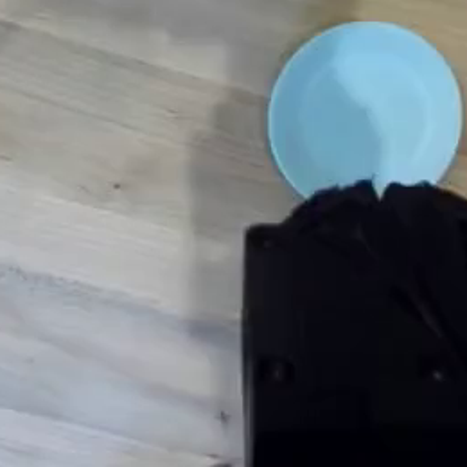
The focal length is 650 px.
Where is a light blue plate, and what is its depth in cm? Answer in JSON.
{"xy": [367, 106], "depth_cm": 38.9}
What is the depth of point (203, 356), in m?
0.411
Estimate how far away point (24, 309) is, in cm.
40.2
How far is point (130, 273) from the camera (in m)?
0.401
